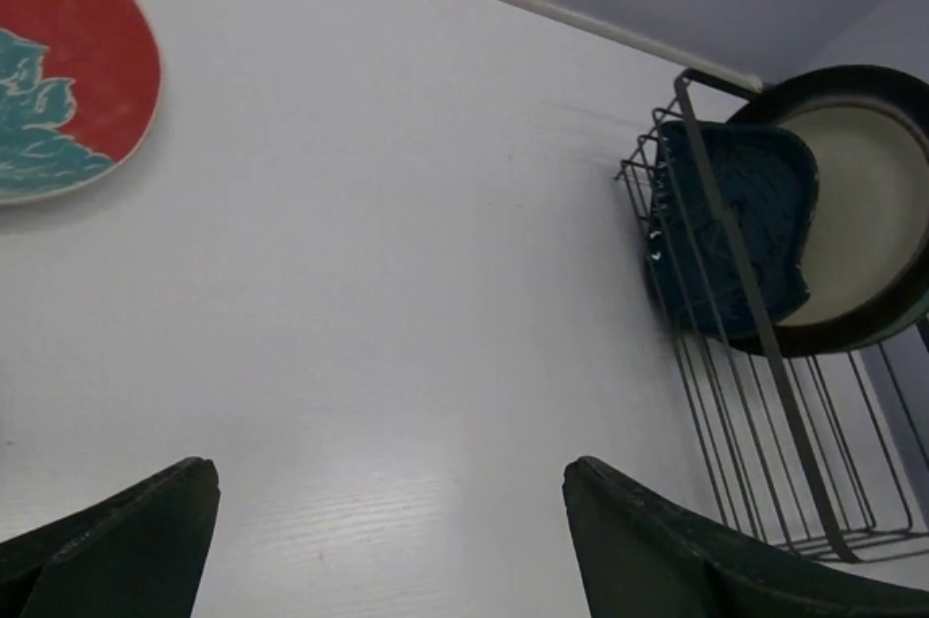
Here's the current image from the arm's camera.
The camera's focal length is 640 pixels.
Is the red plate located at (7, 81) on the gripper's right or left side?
Left.
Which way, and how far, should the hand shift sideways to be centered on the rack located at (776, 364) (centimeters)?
Right: 25.9 centimeters.
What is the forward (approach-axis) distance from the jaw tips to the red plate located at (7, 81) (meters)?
0.281 meters.
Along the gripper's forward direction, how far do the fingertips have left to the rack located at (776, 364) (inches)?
8.4 inches.
